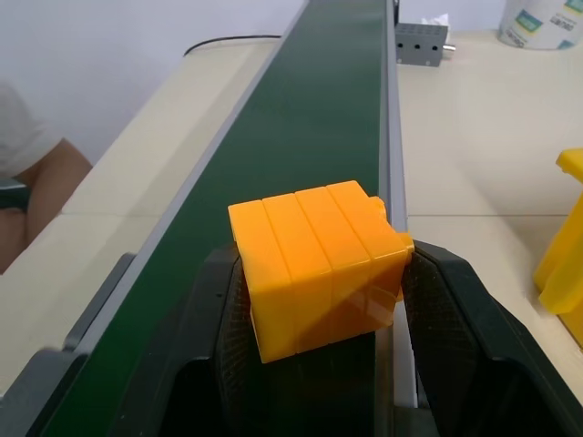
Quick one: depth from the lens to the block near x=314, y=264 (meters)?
Approximately 0.086 meters
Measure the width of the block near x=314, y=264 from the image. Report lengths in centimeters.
Approximately 4.2 centimeters
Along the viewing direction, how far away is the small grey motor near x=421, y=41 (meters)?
Approximately 0.408 meters
